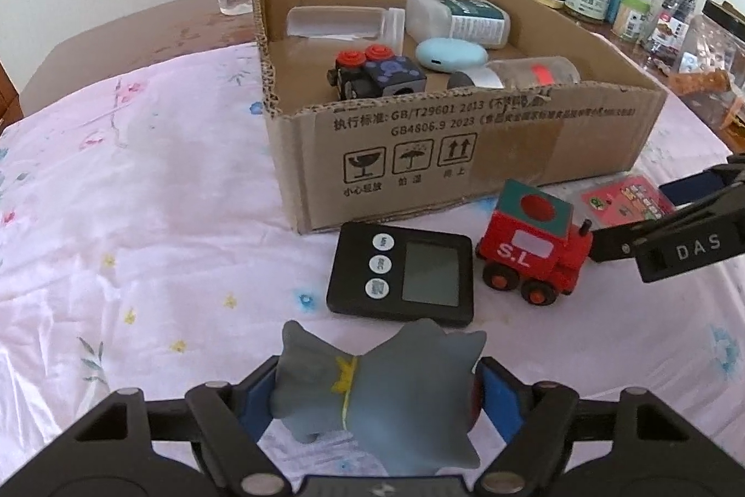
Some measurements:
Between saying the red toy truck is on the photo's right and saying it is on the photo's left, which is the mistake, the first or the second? the second
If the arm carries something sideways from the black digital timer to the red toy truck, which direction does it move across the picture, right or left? right
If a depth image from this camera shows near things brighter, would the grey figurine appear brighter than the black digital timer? yes
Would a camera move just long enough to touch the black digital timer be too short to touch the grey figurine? no
